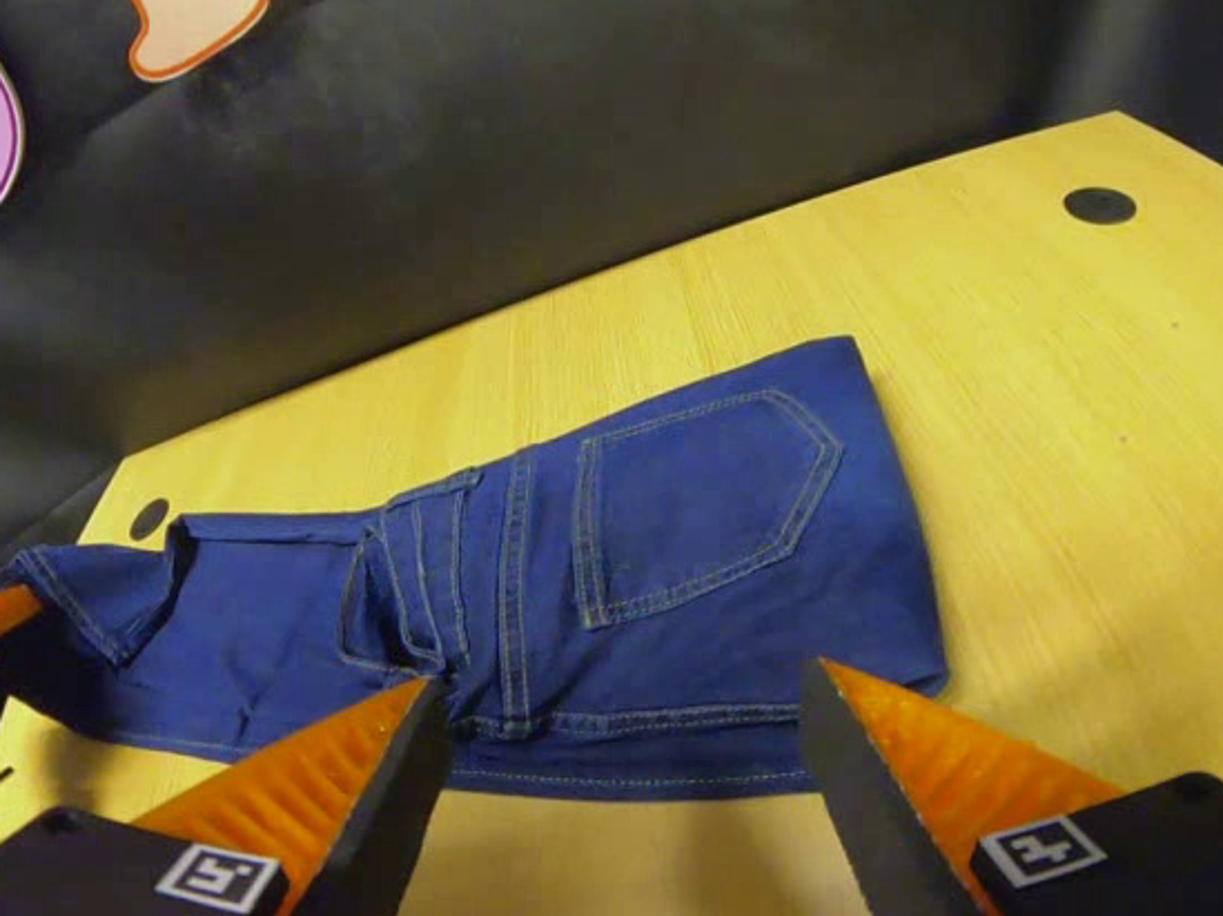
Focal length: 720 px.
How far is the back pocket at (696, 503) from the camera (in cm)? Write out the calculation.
Actual size ≈ 12.5 cm
Opposite edges: (573, 539), (837, 464)
Size in pixels = √((837 - 573)² + (539 - 464)²) = 274 px
Distance from the camera = focal length × actual size / size in pixels = 720 × 12.5 / 274 = 32.8 cm
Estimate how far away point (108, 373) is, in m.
0.588
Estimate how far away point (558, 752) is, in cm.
27.4
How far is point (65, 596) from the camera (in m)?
0.384
